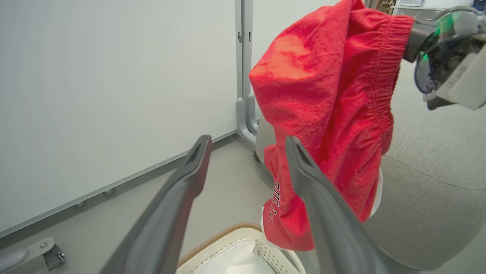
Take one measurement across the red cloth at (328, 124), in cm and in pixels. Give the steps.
Real span ≈ 12.2 cm
Edge pixels: (262, 112), (391, 137)
Apparent span = sqrt((391 - 262)^2 + (137 - 112)^2) = 131 px
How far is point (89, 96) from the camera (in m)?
0.477
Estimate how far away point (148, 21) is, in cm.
49.4
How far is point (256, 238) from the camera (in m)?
0.432
